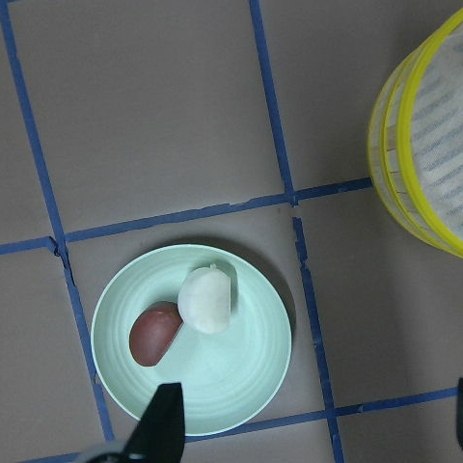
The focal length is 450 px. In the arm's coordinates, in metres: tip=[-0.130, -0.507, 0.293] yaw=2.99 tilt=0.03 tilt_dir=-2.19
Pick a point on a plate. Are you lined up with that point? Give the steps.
Plate: at (229, 371)
Where the gripper would land: (292, 263)
Gap right in the image ≈ -0.069 m
Gap up in the image ≈ -0.115 m
Image right, in the arm's axes = (cos(yaw), sin(yaw)) = (cos(2.99), sin(2.99)) = (-0.989, 0.151)
Image up, in the arm's axes = (-sin(yaw), cos(yaw)) = (-0.151, -0.989)
Move = gap right × image right + gap up × image up = -0.069 × (-0.989, 0.151) + (-0.115) × (-0.151, -0.989) = (0.086, 0.103) m
Target = tip + move = (-0.130, -0.507) + (0.086, 0.103) = (-0.044, -0.404) m
Length of the move = √(0.086² + 0.103²) = 0.134 m
Lined up (within 0.02 m)? 0.134 ≥ 0.02, so no
